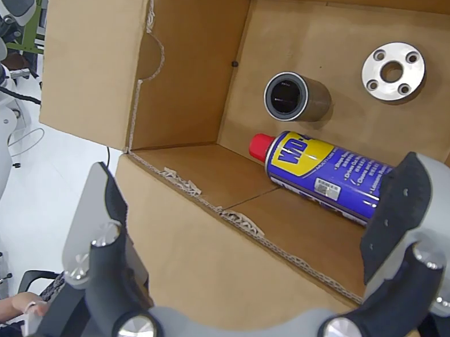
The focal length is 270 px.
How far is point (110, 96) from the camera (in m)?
0.299
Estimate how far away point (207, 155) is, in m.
0.369
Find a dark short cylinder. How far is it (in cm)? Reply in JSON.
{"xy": [283, 103], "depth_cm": 30.8}
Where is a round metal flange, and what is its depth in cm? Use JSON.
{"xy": [392, 73], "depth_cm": 28.5}
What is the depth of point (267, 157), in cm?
31.2
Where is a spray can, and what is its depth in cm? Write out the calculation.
Pixel: (321, 172)
Endpoints: (304, 196), (326, 143)
Apparent span = sqrt((326 - 304)^2 + (196 - 143)^2) = 57 px
Actual span ≈ 6.2 cm
Distance from the camera = focal length * actual span / apparent span = 270 * 6.2 / 57 = 29.4 cm
